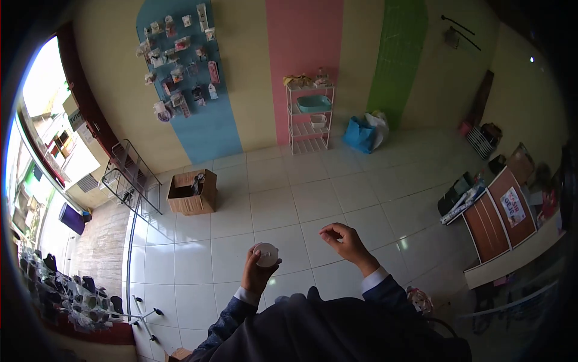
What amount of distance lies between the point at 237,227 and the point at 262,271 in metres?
1.183

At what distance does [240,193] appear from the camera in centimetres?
173.8

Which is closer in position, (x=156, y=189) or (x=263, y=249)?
(x=263, y=249)

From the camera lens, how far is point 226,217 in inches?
62.40

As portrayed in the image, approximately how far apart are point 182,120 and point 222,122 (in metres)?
0.403

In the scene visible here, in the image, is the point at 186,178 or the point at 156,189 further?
the point at 156,189

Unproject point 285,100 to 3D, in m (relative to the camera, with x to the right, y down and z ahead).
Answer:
(-0.051, -0.851, 1.673)

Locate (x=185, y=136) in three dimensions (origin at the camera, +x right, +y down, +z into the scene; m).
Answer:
(-1.073, -0.516, 1.628)

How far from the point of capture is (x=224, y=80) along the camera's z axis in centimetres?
127.8

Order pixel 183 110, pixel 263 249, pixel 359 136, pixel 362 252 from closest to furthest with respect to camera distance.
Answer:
1. pixel 362 252
2. pixel 263 249
3. pixel 183 110
4. pixel 359 136

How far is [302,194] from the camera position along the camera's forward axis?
173.8 cm

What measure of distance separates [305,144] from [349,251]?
71.27 inches

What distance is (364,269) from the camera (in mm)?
362

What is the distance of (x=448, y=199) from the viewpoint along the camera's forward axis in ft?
4.531

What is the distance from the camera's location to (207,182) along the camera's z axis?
4.835 feet

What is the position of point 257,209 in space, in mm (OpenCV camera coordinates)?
(-295, 200, 1641)

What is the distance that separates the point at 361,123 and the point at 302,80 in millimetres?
921

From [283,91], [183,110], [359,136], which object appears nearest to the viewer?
[183,110]

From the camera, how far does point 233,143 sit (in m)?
1.870

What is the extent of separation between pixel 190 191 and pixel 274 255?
1370mm

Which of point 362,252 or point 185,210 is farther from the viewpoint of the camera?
point 185,210

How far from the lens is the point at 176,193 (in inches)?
55.69

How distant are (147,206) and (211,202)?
2.910ft
